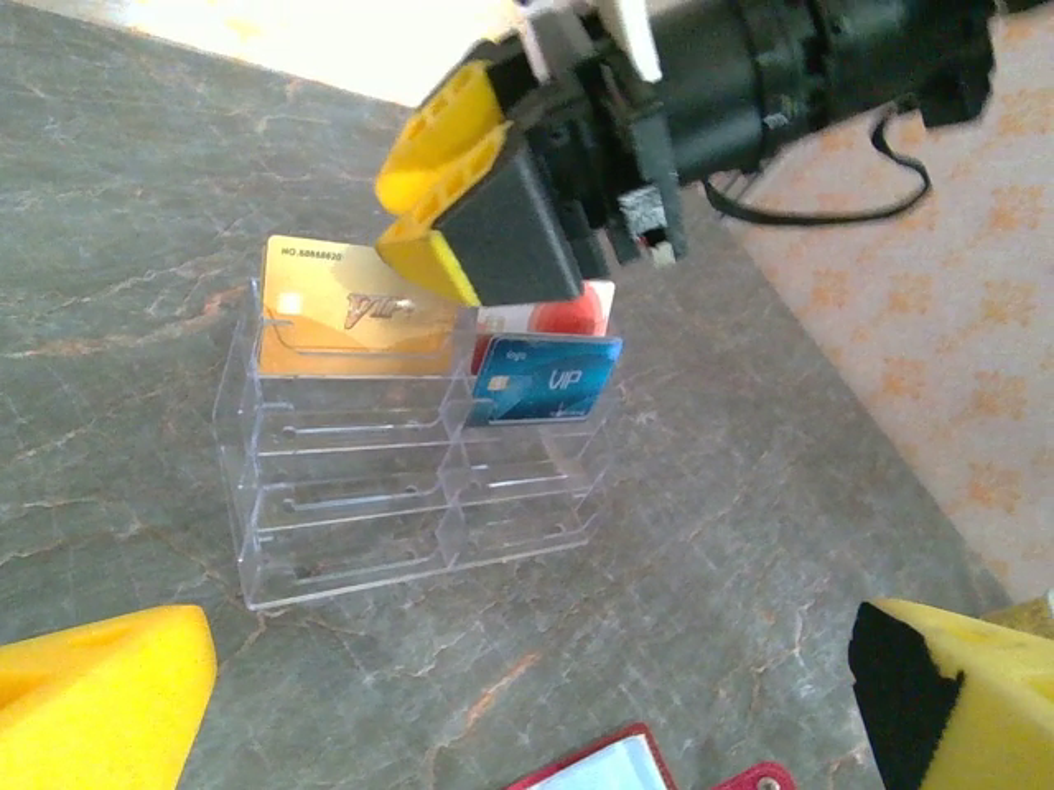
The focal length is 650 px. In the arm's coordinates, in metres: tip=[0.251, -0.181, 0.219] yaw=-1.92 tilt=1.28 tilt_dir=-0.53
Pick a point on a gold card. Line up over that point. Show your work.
Gold card: pixel (356, 311)
Spot straight below the gripper: below the image
Gap right in the image ≈ -0.023 m
Gap up in the image ≈ 0.185 m
Image right, in the arm's axes = (cos(yaw), sin(yaw)) = (cos(-1.92), sin(-1.92)) = (-0.342, -0.940)
Image up, in the arm's axes = (-sin(yaw), cos(yaw)) = (0.940, -0.342)
Move = gap right * image right + gap up * image up = -0.023 * (-0.342, -0.940) + 0.185 * (0.940, -0.342) = (0.182, -0.042) m
Goal = tip + move = (0.251, -0.181) + (0.182, -0.042) = (0.433, -0.223) m
Distance to move = sqrt(0.182^2 + (-0.042)^2) = 0.187 m
Already lined up (within 0.02 m)? 0.187 >= 0.02, so no
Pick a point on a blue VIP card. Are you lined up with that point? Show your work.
Blue VIP card: pixel (545, 379)
Spot straight below the gripper: below the image
Gap right in the image ≈ 0.083 m
Gap up in the image ≈ 0.209 m
Image right, in the arm's axes = (cos(yaw), sin(yaw)) = (cos(-1.92), sin(-1.92)) = (-0.342, -0.940)
Image up, in the arm's axes = (-sin(yaw), cos(yaw)) = (0.940, -0.342)
Move = gap right * image right + gap up * image up = 0.083 * (-0.342, -0.940) + 0.209 * (0.940, -0.342) = (0.168, -0.149) m
Goal = tip + move = (0.251, -0.181) + (0.168, -0.149) = (0.419, -0.330) m
Distance to move = sqrt(0.168^2 + (-0.149)^2) = 0.225 m
Lined up (within 0.02 m)? 0.225 >= 0.02, so no
